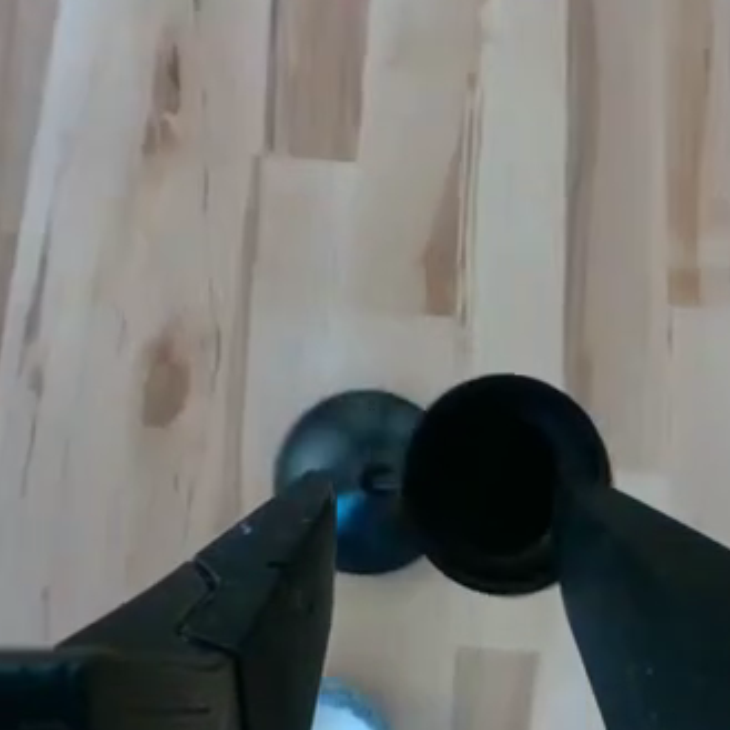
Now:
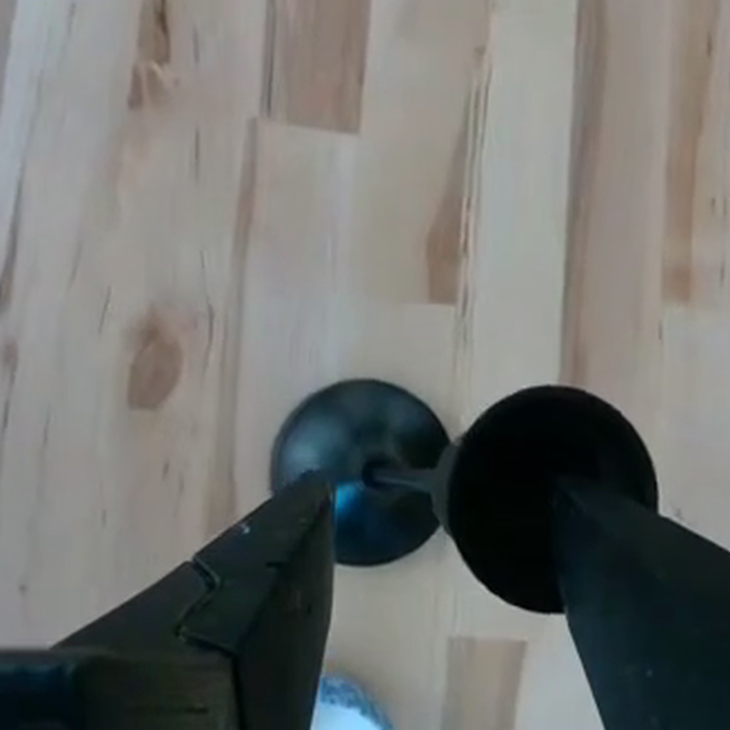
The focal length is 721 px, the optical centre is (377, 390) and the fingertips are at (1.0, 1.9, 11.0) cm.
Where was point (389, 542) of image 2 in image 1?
[392, 550]
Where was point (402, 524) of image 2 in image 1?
[404, 533]
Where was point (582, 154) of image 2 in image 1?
[578, 167]
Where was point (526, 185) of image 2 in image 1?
[523, 199]
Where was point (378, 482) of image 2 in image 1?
[378, 489]
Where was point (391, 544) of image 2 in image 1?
[395, 552]
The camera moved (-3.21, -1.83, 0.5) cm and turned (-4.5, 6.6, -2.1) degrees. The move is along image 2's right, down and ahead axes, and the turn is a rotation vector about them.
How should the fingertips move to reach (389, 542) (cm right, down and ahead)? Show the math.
In image 1: (392, 550)
Lens distortion: small
Corrected for the turn = (392, 550) rotated by (4.5, -6.6, 2.1) degrees = (304, 491)
Shift in x = 304 - 389 = -85 px
Pixels from centre = 304 - 377 = -73 px
Depth = (focal length * move right - pixels from centre * move ahead) / shift = (721 * (-3.21) - (-73) * 0.5) / (-85) = (-2314.41 - (-36.5)) / (-85) = -2277.91 / (-85) = 26.8 cm
Right of the camera = (x - centre x) * depth / focal length = (389 - 377) * 26.8 / 721 = 0.4 cm
Down from the camera = (y - centre y) * depth / focal length = (542 - 390) * 26.8 / 721 = 5.6 cm
From the fingertips = (right, down, depth) - fingertips = (0.4, 5.6, 26.8) - (1.0, 1.9, 11.0) = (-0.6, 3.7, 15.8) cm
Between the fingers? no
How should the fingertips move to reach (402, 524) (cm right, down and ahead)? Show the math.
In image 1: (404, 533)
Lens distortion: small
Corrected for the turn = (404, 533) rotated by (4.5, -6.6, 2.1) degrees = (317, 475)
Shift in x = 317 - 402 = -85 px
Pixels from centre = 317 - 377 = -60 px
Depth = (focal length * move right - pixels from centre * move ahead) / shift = (721 * (-3.21) - (-60) * 0.5) / (-85) = (-2314.41 - (-30)) / (-85) = -2284.41 / (-85) = 26.9 cm
Right of the camera = (x - centre x) * depth / focal length = (402 - 377) * 26.9 / 721 = 0.9 cm
Down from the camera = (y - centre y) * depth / focal length = (524 - 390) * 26.9 / 721 = 5.0 cm
From the fingertips = (right, down, depth) - fingertips = (0.9, 5.0, 26.9) - (1.0, 1.9, 11.0) = (-0.1, 3.1, 15.9) cm
Between the fingers? no
